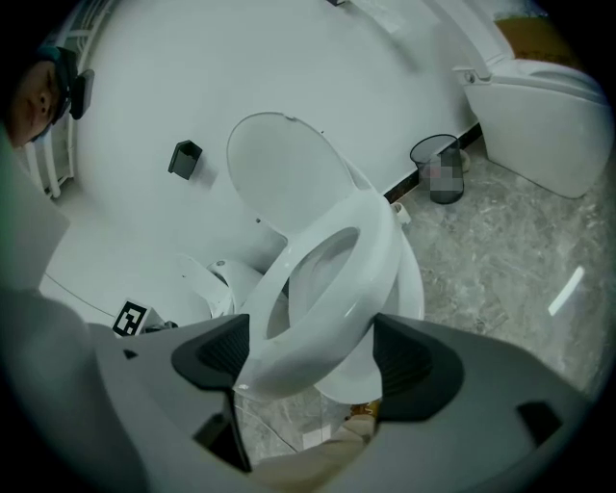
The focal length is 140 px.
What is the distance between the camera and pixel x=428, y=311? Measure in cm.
41.6 cm
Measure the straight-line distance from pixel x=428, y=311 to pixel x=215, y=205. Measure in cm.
119.7 cm
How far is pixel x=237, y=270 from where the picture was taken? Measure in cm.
78.8 cm
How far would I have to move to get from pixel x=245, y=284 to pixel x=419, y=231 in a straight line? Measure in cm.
93.6 cm
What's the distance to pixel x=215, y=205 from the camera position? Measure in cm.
79.8 cm
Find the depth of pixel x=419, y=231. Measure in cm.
59.8 cm
